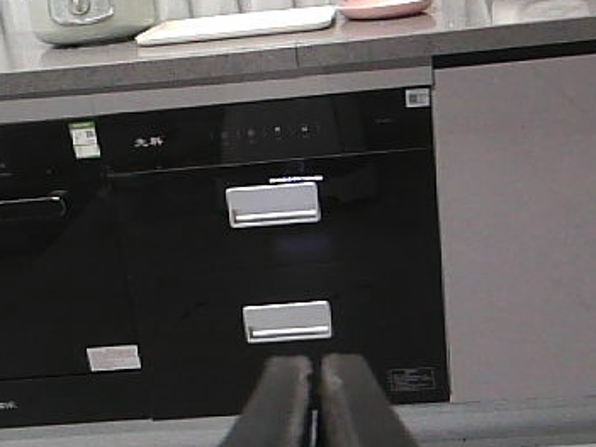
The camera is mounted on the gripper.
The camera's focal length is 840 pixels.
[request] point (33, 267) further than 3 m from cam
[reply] no
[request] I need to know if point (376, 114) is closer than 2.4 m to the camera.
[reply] yes
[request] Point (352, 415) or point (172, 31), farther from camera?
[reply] point (172, 31)
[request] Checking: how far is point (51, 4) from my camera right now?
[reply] 1.68 m
